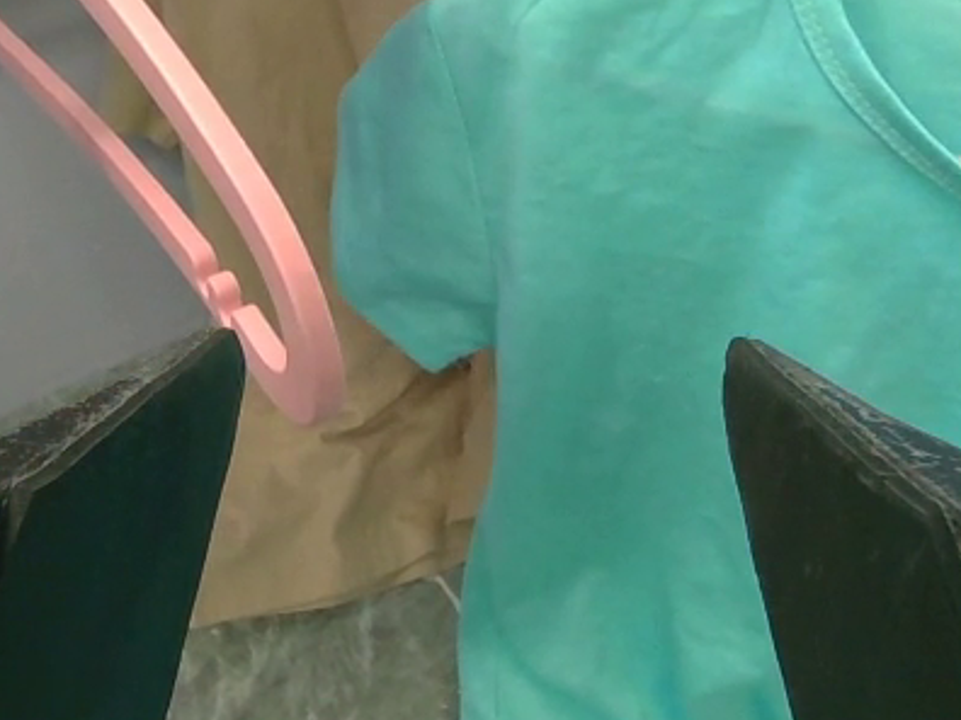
[INFO] gap fingertips the t-shirt at [641, 149]: 0.164 m
